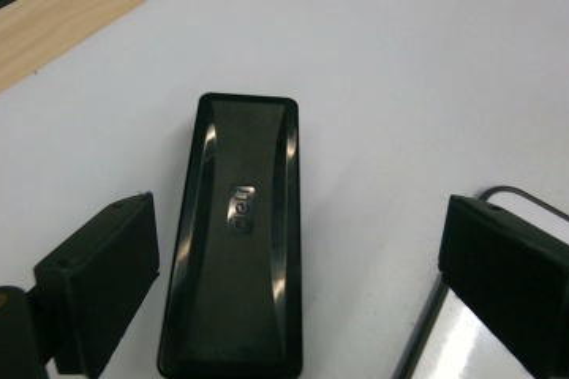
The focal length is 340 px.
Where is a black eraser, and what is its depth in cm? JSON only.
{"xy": [239, 237], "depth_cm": 13.5}
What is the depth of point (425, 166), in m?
0.193
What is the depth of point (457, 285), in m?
0.091
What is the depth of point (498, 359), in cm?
14.5
